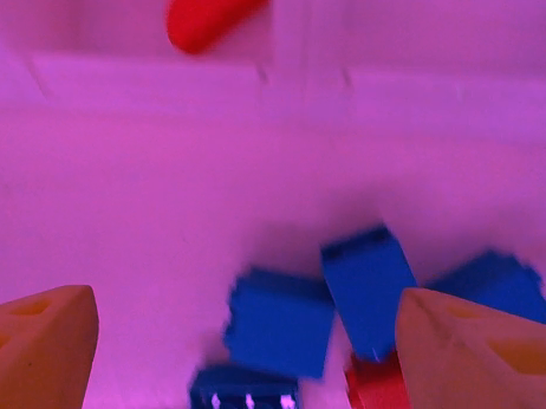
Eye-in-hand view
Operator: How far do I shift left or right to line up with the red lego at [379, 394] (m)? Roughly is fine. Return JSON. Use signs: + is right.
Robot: {"right_m": 0.05}
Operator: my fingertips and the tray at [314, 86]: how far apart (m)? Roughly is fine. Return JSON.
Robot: {"value_m": 0.09}
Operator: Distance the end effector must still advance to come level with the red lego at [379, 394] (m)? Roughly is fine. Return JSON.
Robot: {"value_m": 0.05}
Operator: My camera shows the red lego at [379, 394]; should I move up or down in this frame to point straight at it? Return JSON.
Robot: {"value": "down"}
